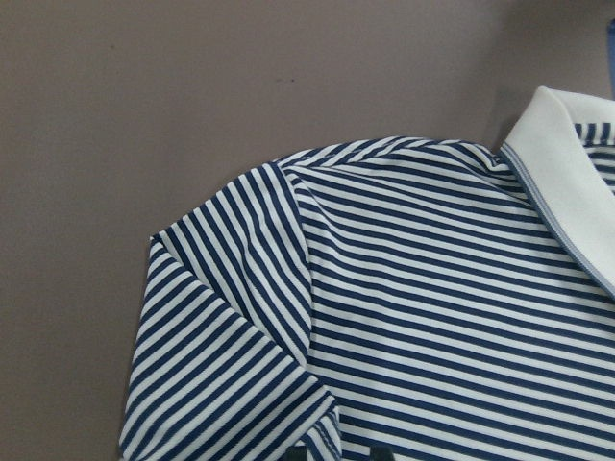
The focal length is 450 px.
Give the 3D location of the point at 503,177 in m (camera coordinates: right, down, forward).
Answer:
(0.122, -0.035, 0.279)

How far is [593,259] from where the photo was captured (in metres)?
0.247

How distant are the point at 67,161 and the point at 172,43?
0.103 metres

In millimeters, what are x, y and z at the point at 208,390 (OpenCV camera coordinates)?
(-50, 78, 222)

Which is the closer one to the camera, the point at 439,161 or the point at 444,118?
the point at 439,161

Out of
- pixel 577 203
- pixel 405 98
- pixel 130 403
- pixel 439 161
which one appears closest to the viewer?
pixel 130 403

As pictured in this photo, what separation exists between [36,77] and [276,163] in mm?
151

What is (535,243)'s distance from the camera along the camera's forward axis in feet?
0.883

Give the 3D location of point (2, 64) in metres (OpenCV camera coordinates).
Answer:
(-0.179, -0.099, 0.260)

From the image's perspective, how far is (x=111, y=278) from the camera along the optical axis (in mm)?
243

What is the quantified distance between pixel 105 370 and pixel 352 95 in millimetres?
232

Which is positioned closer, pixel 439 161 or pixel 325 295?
pixel 325 295

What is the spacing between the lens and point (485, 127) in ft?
1.109

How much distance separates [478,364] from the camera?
23.9 cm

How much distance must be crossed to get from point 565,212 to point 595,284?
0.152 ft

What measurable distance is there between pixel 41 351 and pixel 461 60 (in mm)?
344

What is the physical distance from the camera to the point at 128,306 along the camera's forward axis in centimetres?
24.1

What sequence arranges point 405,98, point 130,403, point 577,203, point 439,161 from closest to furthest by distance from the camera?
point 130,403
point 577,203
point 439,161
point 405,98

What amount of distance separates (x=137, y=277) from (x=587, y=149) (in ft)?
0.904

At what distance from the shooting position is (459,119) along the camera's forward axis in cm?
33.4

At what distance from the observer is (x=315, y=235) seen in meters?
0.254

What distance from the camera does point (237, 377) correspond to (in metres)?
0.223

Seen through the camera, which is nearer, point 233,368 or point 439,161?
point 233,368
